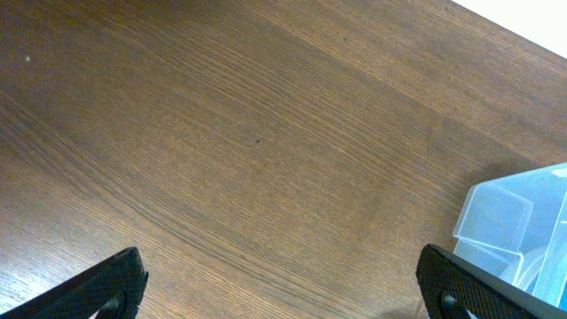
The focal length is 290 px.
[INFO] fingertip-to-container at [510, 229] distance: 34.6 centimeters.
